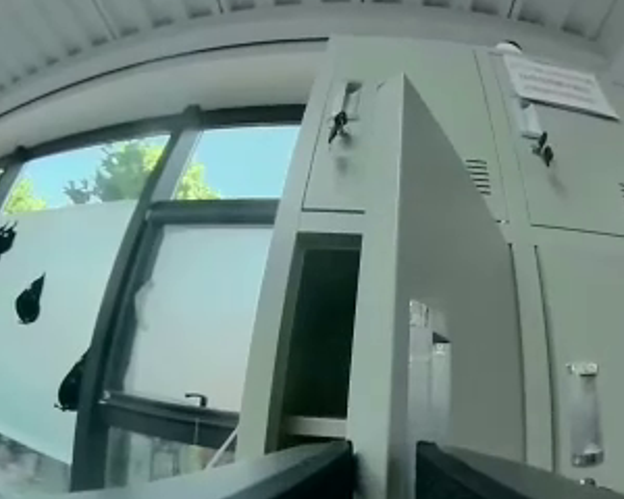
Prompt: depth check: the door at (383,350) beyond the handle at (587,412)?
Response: No

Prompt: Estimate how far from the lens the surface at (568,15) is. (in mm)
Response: 1091 millimetres

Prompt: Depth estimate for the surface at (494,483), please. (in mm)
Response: 60 millimetres

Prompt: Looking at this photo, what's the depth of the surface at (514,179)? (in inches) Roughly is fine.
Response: 14 inches

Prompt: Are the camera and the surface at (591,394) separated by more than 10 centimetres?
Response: Yes

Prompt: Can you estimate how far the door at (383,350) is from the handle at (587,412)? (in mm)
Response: 304 millimetres

